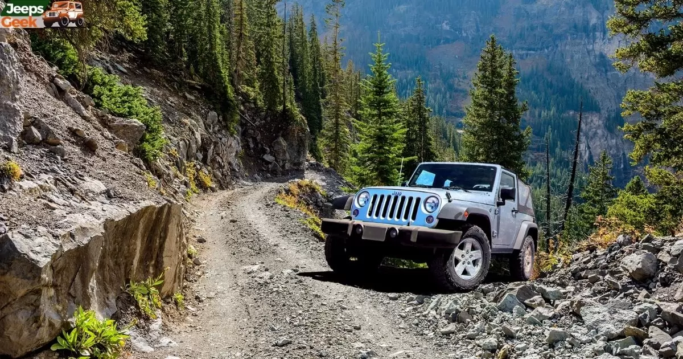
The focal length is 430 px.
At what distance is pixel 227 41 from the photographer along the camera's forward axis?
177 feet

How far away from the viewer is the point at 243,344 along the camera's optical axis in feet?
21.1

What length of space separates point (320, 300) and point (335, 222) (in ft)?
4.60

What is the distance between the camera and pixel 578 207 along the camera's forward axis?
47.2 meters

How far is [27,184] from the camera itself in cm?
583

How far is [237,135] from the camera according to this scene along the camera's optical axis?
128 ft

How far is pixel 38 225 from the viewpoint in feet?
16.9

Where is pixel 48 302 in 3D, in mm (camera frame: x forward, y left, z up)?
(4836, 3265, -1368)

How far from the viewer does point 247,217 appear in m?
17.6

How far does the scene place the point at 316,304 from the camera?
297 inches

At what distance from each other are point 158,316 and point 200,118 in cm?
2656

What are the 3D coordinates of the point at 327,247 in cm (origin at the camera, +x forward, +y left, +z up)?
(865, 28, -134)

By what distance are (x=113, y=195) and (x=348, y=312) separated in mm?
4307

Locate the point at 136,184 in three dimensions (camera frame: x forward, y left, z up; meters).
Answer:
(8.10, 3.83, -0.10)

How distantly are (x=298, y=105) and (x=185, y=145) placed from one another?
1928 inches

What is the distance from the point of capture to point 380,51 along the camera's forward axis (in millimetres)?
25891

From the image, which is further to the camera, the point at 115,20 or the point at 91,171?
the point at 115,20

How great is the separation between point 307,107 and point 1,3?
6017 centimetres

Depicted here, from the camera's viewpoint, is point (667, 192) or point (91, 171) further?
point (667, 192)

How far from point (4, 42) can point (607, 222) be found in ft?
38.2

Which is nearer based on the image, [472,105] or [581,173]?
[472,105]

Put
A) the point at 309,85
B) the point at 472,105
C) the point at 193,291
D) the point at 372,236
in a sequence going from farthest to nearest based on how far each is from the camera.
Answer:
the point at 309,85
the point at 472,105
the point at 193,291
the point at 372,236

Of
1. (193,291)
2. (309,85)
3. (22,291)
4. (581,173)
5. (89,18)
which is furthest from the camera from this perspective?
(309,85)
